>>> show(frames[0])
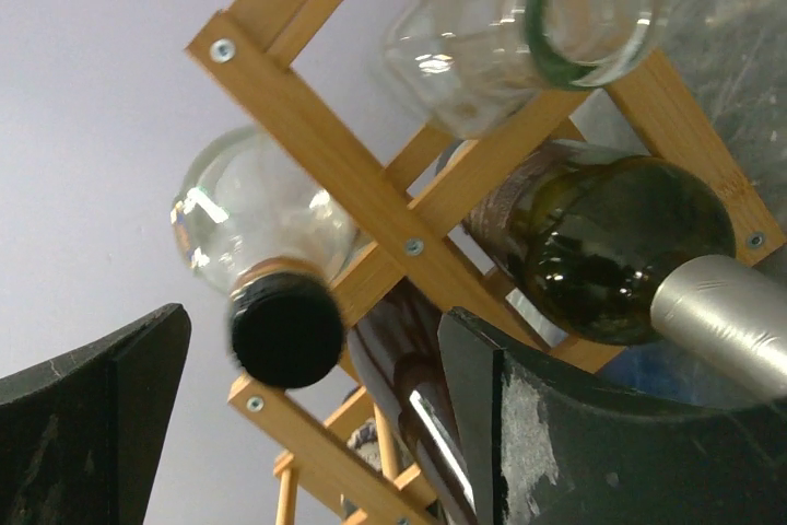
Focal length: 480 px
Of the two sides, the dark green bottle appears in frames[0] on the right.
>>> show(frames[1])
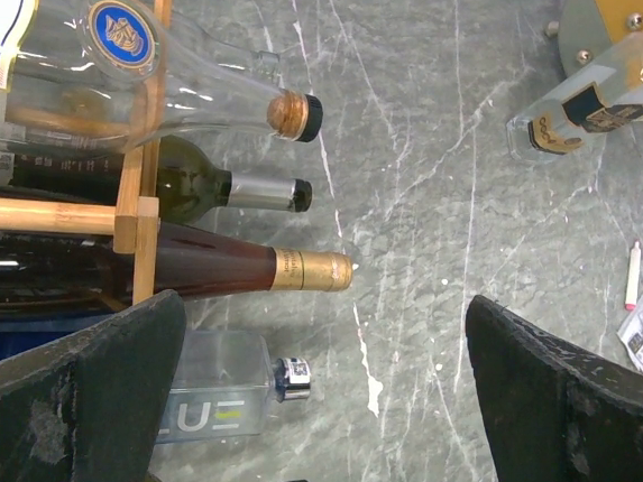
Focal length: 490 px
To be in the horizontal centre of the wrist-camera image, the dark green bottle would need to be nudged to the right.
